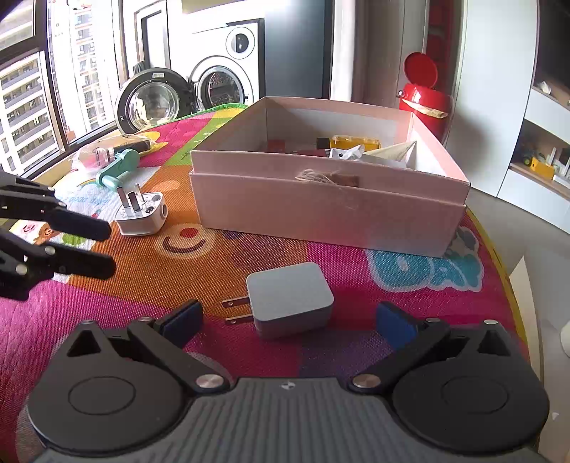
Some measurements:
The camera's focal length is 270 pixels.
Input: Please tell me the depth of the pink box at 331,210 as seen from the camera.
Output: 18.0 centimeters
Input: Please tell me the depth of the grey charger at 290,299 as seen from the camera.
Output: 13.7 centimeters
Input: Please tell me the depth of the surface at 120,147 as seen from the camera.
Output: 32.0 centimeters
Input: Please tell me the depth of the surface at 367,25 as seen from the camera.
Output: 92.5 centimeters
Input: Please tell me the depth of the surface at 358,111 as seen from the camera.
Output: 30.1 centimeters
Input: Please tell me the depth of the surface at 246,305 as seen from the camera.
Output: 16.0 centimeters
